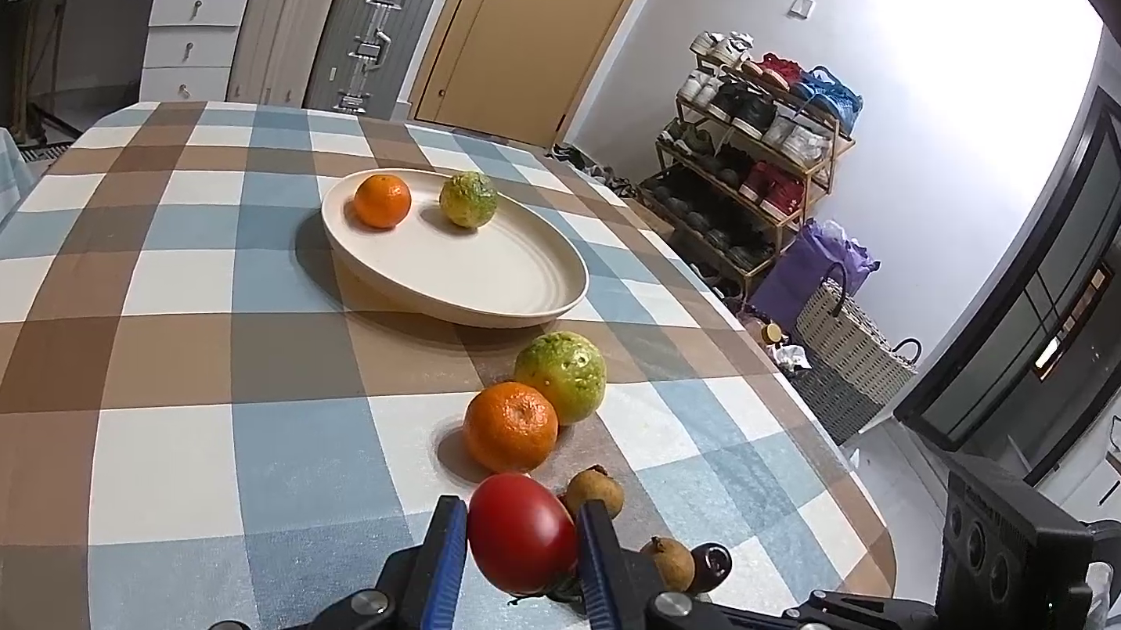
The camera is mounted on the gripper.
- width of the red tomato at pixel (523, 537) in scene: 2.7 centimetres
- more remote of the basket at pixel (857, 371) and the red tomato at pixel (523, 537): the basket
- sensor-to-green-yellow fruit at pixel (557, 364) distance: 22.9 centimetres
- Euclidean distance the basket at pixel (857, 371) to the cream plate at pixel (514, 271): 101.9 centimetres
